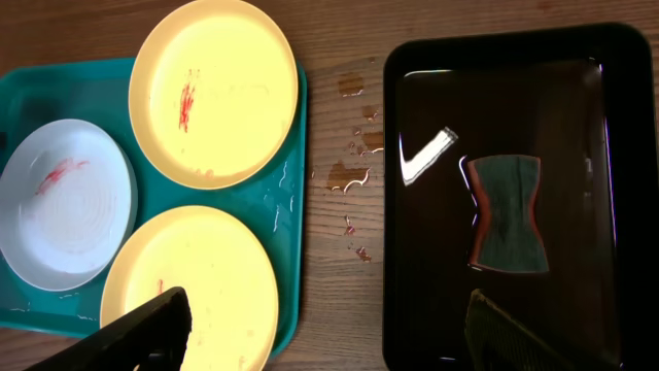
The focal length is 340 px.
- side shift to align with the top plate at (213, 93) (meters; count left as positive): 0.118
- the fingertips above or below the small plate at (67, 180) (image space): below
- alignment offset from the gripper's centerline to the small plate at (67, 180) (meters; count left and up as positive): 0.304, -0.086
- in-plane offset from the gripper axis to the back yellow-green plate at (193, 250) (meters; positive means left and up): 0.135, -0.129
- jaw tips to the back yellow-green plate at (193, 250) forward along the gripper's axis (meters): 0.204
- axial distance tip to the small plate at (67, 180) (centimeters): 27.9
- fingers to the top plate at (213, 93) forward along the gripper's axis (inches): 11.0
